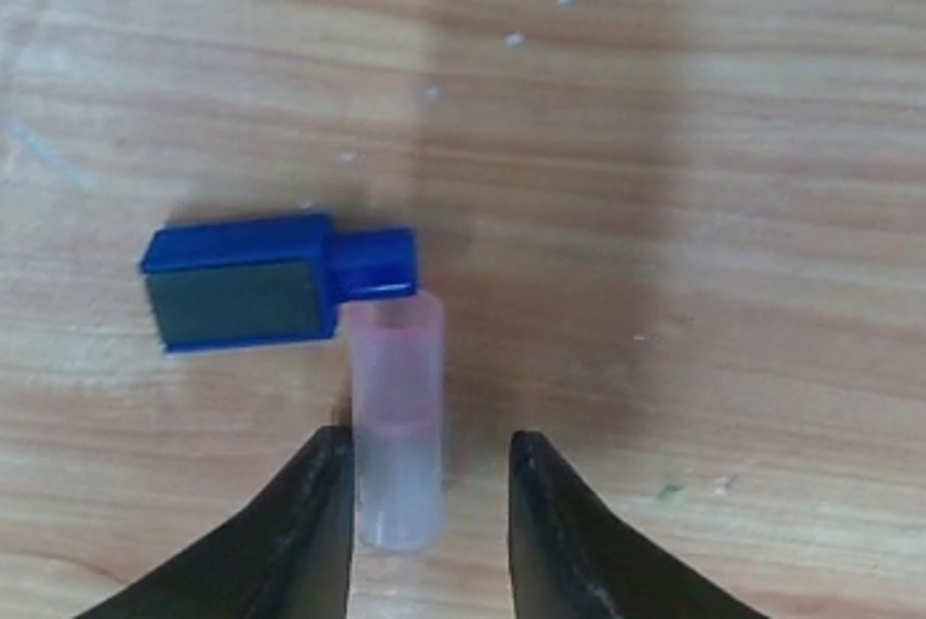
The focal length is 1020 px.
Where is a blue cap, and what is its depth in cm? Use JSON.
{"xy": [251, 283], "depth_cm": 12.4}
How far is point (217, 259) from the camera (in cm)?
12.3
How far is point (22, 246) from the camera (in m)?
0.135
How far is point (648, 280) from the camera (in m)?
0.137
